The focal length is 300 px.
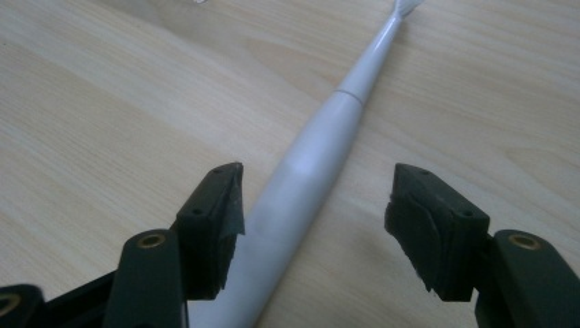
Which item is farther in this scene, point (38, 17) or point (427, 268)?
point (38, 17)

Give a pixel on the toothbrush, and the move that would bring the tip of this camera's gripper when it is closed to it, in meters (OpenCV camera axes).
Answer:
(322, 149), offset (0.006, -0.013, 0.024)

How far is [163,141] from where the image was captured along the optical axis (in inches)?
6.25

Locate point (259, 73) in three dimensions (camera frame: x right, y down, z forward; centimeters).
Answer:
(-1.7, -5.0, 16.5)

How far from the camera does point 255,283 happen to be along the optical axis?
12.1 cm

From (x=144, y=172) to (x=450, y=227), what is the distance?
0.14m

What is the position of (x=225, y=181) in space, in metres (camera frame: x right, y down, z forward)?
(-0.018, 0.005, 0.083)

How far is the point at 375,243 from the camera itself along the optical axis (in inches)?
5.19

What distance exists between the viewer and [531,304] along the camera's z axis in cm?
4.9

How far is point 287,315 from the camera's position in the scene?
0.13 m

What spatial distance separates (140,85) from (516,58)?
7.99 inches

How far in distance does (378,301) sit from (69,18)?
0.25m

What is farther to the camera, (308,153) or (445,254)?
(308,153)

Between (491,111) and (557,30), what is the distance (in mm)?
59

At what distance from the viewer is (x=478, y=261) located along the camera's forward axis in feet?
0.23

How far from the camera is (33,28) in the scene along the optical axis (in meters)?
0.19

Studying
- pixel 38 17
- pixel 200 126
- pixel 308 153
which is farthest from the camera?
pixel 38 17

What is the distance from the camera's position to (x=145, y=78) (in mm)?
172
